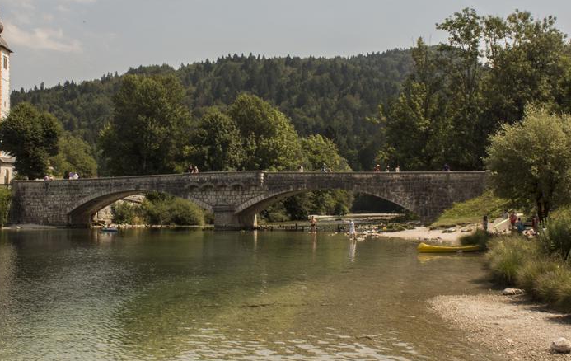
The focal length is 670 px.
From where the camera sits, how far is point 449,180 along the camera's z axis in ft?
180

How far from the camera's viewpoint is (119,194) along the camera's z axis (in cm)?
6836

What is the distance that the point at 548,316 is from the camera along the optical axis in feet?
62.7

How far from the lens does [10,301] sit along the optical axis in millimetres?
23328

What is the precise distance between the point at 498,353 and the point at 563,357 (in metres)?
1.35

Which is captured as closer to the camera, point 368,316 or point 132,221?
point 368,316

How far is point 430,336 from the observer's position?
17353 millimetres

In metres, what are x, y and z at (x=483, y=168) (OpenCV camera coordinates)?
(18.23, -1.16, 62.99)

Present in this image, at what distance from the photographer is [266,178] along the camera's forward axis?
2419 inches

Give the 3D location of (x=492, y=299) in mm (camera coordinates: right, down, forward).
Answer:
(6683, 3837, 22382)

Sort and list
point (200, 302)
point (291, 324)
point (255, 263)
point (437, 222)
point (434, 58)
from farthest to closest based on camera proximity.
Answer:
1. point (434, 58)
2. point (437, 222)
3. point (255, 263)
4. point (200, 302)
5. point (291, 324)

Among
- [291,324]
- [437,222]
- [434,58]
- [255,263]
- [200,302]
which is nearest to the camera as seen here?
[291,324]

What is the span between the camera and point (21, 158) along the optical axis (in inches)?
3024

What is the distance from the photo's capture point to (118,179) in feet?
216

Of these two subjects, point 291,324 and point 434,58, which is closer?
point 291,324

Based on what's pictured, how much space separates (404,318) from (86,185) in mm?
53977

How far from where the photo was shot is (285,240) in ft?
172

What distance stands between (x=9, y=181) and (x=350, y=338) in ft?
222

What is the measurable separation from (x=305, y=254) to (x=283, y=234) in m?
19.8

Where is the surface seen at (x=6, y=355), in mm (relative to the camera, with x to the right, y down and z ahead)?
(-6655, 4164, 15835)

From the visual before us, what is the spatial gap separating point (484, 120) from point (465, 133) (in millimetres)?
2081

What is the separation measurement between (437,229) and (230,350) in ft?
118

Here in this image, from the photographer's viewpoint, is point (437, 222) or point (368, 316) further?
point (437, 222)
